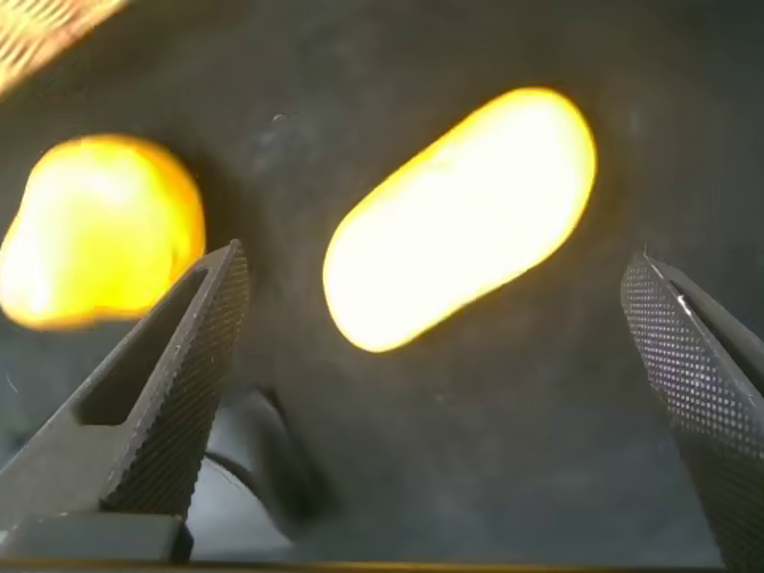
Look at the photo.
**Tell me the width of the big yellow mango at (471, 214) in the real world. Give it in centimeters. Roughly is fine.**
6 centimeters.

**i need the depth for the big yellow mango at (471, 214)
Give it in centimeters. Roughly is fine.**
17 centimeters.

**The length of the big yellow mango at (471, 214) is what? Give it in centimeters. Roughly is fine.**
12 centimeters.

